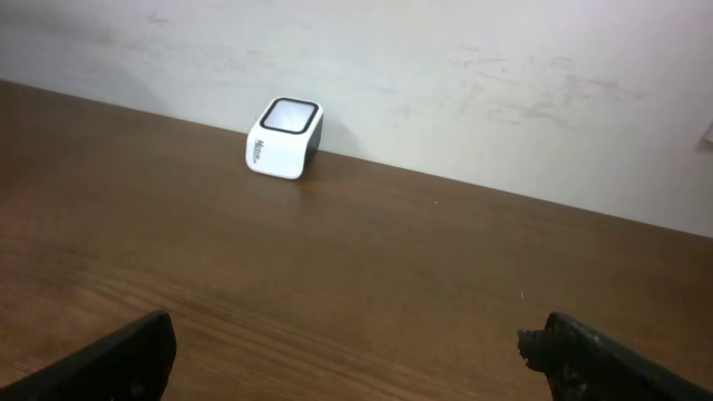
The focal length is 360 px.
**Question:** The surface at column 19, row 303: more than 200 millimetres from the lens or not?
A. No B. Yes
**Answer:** B

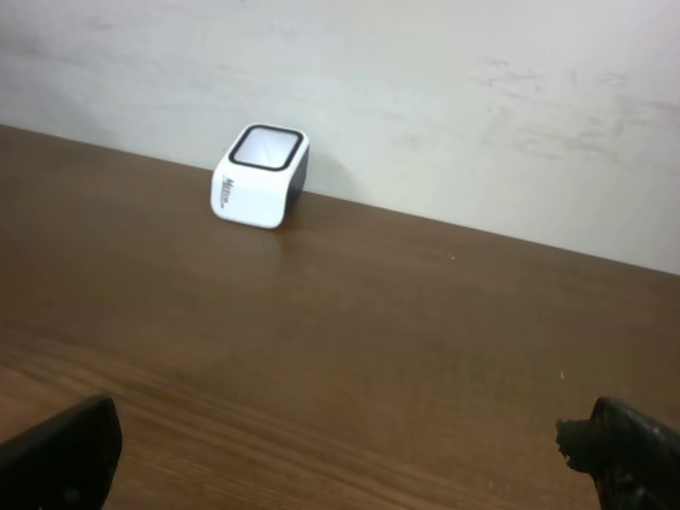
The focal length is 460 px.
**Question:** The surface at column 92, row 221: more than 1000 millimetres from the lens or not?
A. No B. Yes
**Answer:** A

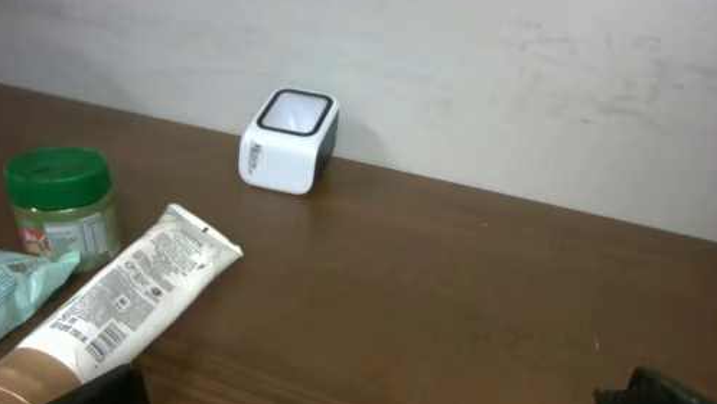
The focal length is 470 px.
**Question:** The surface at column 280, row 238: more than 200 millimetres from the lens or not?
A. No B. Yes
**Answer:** B

